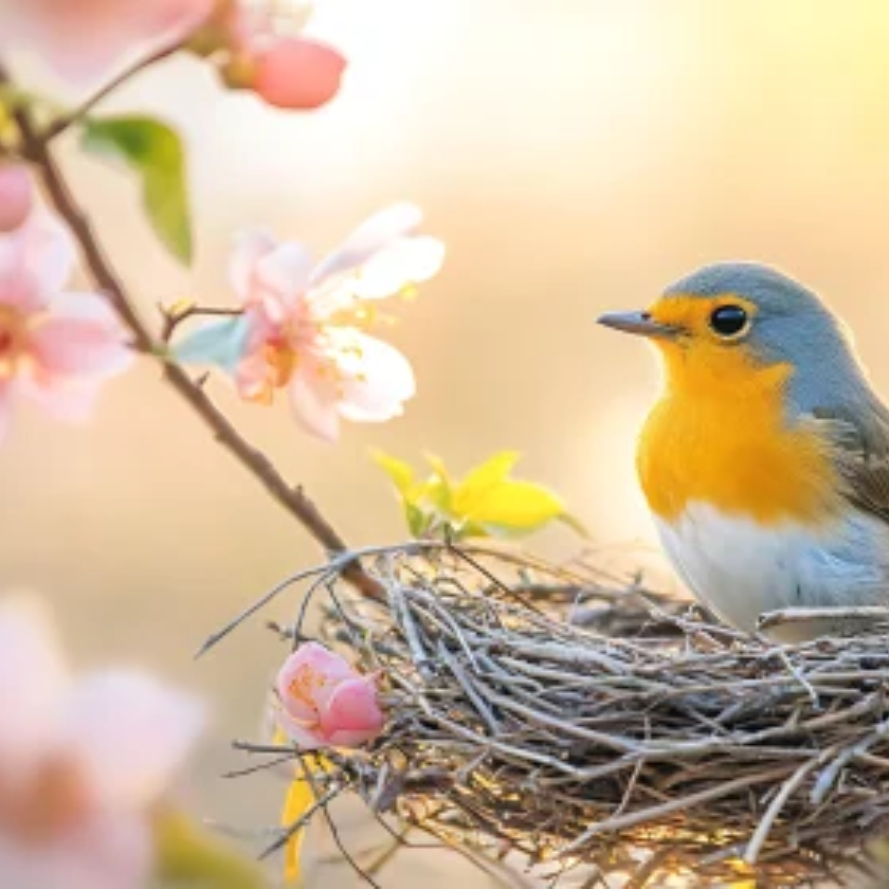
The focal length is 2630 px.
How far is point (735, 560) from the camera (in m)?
0.63
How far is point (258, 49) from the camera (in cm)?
45.6
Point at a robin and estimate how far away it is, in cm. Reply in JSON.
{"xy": [779, 455], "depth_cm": 64.3}
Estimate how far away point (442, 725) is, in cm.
55.0
